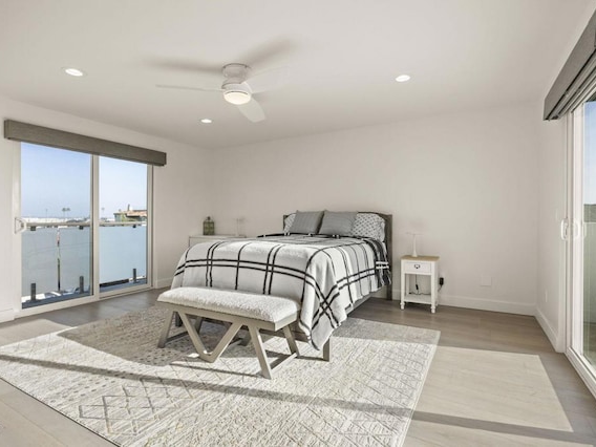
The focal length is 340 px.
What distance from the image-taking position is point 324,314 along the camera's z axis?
2531 millimetres

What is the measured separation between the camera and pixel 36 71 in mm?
2886

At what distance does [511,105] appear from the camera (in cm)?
385

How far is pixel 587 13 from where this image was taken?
82.1 inches

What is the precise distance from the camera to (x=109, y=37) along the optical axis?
2.35 m

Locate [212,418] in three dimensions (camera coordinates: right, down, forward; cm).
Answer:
(-45, 102, 178)

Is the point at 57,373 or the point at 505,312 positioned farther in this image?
the point at 505,312

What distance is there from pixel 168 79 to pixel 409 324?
10.6 ft

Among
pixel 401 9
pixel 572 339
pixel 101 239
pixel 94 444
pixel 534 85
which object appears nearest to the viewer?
pixel 94 444

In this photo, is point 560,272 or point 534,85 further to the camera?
point 534,85

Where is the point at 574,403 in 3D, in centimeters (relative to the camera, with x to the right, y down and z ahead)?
(156, 102, 198)

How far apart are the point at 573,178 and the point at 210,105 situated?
11.1 feet

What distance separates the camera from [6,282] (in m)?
3.53

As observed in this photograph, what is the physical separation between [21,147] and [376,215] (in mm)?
4143

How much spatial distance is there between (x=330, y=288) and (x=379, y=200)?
7.60 ft

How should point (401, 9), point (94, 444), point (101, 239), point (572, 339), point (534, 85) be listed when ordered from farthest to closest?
1. point (101, 239)
2. point (534, 85)
3. point (572, 339)
4. point (401, 9)
5. point (94, 444)

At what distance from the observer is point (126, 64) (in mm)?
2770

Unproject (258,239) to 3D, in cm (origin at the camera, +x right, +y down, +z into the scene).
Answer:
(-41, 17, 353)

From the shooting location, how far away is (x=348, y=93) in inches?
136

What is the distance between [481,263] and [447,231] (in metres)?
0.52

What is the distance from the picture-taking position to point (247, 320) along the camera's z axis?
88.4 inches

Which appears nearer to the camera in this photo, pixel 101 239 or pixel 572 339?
pixel 572 339

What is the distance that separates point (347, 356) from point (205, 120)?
3.31 metres
